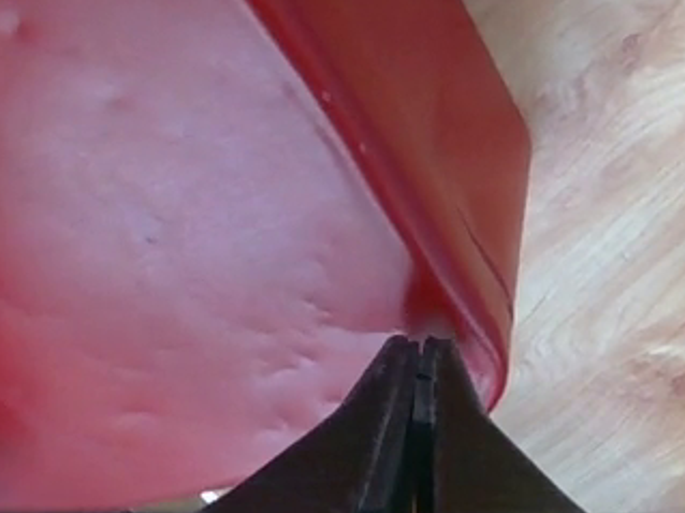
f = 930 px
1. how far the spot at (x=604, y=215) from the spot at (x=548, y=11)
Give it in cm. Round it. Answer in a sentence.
The straight-line distance between the spot at (x=604, y=215) and the spot at (x=548, y=11) is 5 centimetres.
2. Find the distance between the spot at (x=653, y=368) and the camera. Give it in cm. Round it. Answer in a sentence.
The depth of the spot at (x=653, y=368) is 24 centimetres.
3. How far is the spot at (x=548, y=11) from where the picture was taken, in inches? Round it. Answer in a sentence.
In camera coordinates, the spot at (x=548, y=11) has a depth of 7 inches.
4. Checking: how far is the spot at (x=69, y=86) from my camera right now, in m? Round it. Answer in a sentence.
The camera is separated from the spot at (x=69, y=86) by 0.13 metres.
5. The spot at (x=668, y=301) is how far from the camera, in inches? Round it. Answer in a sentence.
The spot at (x=668, y=301) sits 9 inches from the camera.
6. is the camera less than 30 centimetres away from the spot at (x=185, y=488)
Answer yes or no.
yes
